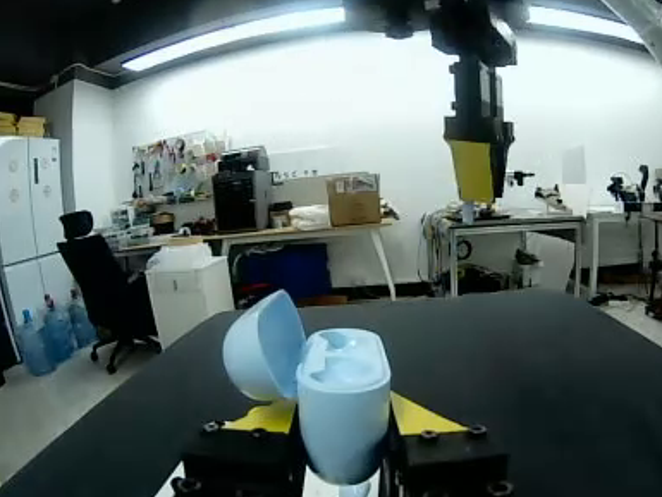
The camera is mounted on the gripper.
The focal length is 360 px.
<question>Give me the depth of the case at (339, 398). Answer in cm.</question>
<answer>It's about 8.6 cm away.</answer>
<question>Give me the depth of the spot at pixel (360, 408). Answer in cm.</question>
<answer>Depth: 8.7 cm.</answer>
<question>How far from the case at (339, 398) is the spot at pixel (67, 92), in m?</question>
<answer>Just about 4.128 m.</answer>
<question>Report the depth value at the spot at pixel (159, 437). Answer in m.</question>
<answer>Maybe 0.288 m.</answer>
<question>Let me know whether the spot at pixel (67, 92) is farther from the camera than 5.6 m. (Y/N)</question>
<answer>N</answer>
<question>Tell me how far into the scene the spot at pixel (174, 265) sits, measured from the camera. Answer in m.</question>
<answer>That's 2.116 m.</answer>
